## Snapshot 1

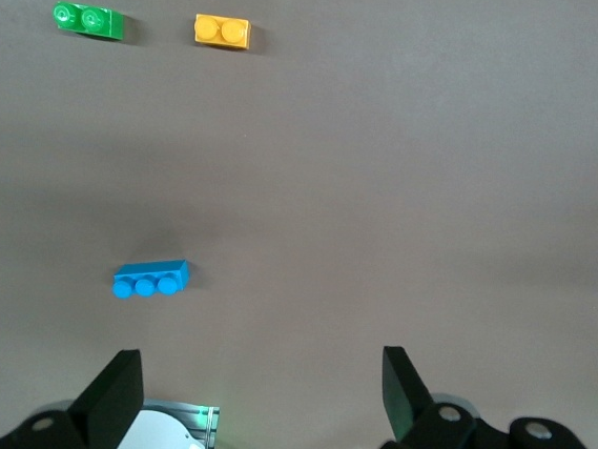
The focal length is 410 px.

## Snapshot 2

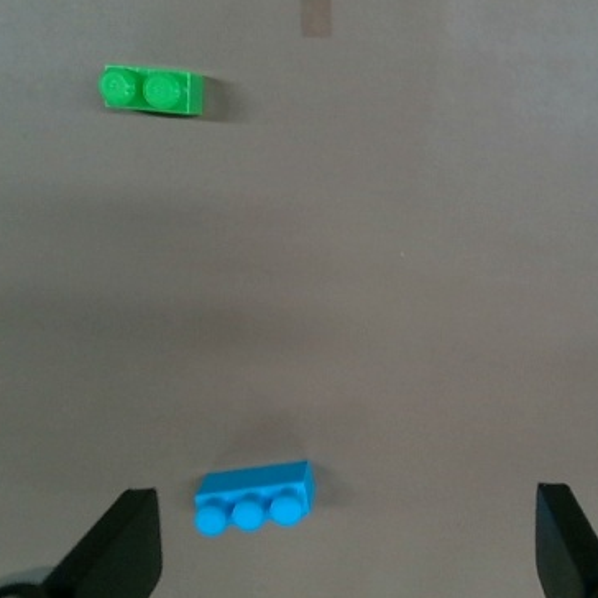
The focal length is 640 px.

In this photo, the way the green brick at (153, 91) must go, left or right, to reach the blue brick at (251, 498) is right.
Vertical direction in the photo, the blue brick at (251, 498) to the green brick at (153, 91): up.
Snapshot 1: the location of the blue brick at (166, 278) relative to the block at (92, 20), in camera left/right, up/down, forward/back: 2.3 inches to the right, 12.5 inches down and 3.9 inches forward
